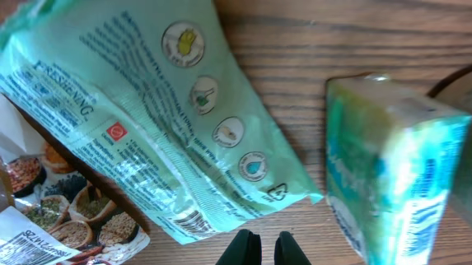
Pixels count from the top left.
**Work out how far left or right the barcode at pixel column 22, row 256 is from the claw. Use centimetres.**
10 cm left.

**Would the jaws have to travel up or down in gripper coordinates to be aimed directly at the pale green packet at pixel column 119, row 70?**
Up.

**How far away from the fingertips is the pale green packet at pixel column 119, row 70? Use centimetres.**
~7 cm.

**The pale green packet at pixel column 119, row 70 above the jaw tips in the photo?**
Yes.

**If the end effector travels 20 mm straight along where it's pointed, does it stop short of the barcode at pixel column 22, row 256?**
No.

